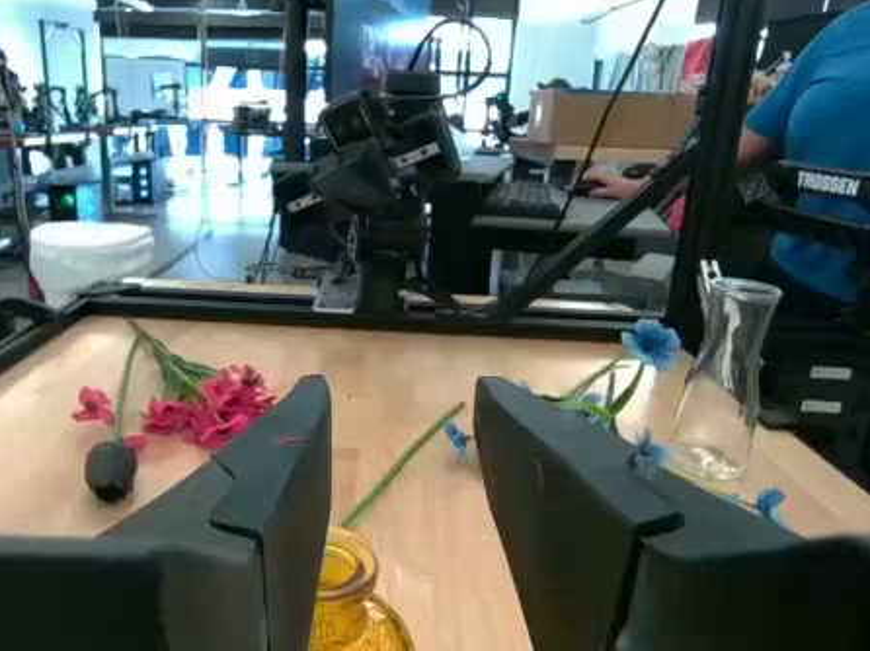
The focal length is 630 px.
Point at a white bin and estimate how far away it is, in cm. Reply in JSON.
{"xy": [82, 252], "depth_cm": 241.0}
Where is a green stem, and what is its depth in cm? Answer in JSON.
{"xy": [416, 445], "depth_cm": 49.6}
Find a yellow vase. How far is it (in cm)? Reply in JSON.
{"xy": [355, 624], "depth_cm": 18.1}
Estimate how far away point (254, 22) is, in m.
4.465
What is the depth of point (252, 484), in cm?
6.9
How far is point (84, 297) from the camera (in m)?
0.802
